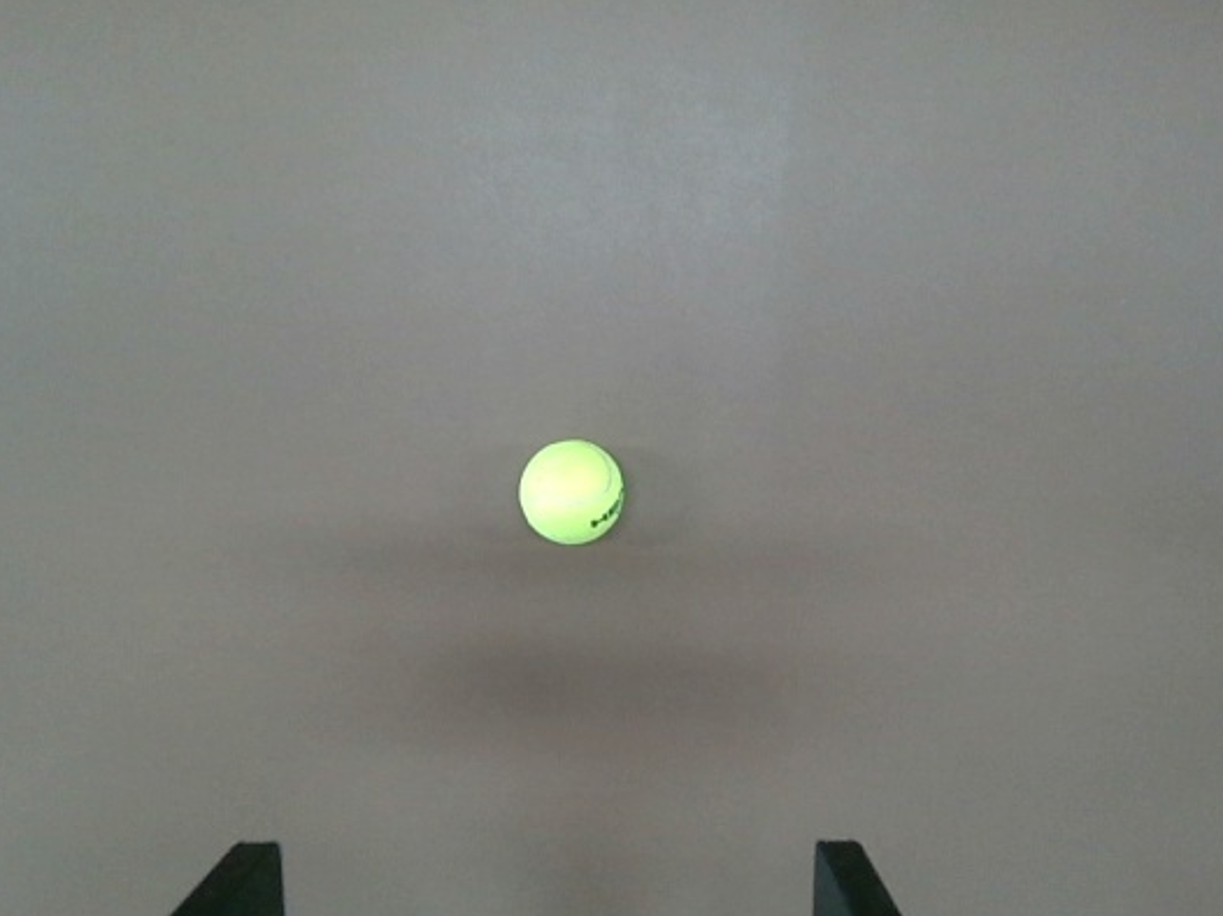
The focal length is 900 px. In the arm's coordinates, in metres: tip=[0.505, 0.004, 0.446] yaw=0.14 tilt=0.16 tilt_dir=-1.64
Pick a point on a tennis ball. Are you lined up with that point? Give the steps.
Tennis ball: pixel (575, 491)
Where the gripper would land: (613, 459)
Error right in the picture ~ -0.022 m
Error up in the picture ~ -0.016 m
Picture right, in the arm's axes = (cos(yaw), sin(yaw)) = (cos(0.14), sin(0.14)) = (0.990, 0.140)
Picture up, in the arm's axes = (-sin(yaw), cos(yaw)) = (-0.140, 0.990)
Move = error right * picture right + error up * picture up = -0.022 * (0.990, 0.140) + (-0.016) * (-0.140, 0.990) = (-0.020, -0.019) m
Goal = tip + move = (0.505, 0.004) + (-0.020, -0.019) = (0.485, -0.015) m
Distance to move = sqrt((-0.020)**2 + (-0.019)**2) = 0.028 m
Lined up (within 0.02 m)? 0.028 >= 0.02, so no
